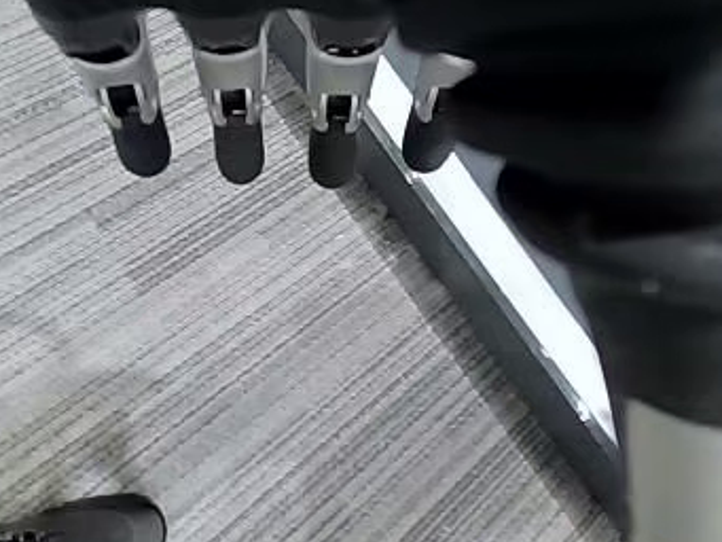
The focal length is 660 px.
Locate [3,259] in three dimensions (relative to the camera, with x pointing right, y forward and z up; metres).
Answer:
(-0.323, 0.575, 0.010)

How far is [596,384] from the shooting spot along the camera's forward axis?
60.4 cm

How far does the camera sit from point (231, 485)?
1.996 feet

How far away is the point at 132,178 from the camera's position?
0.633 meters

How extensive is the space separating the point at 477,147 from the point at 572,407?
22.33 inches

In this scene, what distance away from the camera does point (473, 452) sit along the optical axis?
0.709m

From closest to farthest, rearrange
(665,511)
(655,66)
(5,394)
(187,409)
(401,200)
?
(655,66)
(665,511)
(5,394)
(187,409)
(401,200)

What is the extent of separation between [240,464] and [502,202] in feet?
1.936

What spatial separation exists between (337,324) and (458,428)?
170mm

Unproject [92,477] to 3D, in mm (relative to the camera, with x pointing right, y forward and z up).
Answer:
(-236, 566, -180)

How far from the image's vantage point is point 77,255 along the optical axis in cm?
59.9

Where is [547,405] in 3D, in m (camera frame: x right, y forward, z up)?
(0.182, 0.673, -0.133)

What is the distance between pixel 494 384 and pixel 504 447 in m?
0.067

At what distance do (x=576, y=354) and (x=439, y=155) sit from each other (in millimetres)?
484

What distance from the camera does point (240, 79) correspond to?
15.8 cm

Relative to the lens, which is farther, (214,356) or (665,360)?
(214,356)

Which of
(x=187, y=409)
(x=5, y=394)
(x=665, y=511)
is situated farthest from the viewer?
(x=187, y=409)

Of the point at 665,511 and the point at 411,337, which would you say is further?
the point at 411,337

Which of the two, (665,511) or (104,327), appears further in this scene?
(104,327)

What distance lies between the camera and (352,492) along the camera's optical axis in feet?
2.135

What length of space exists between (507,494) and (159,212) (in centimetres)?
46.3

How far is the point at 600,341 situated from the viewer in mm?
76

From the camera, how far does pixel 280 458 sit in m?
0.631
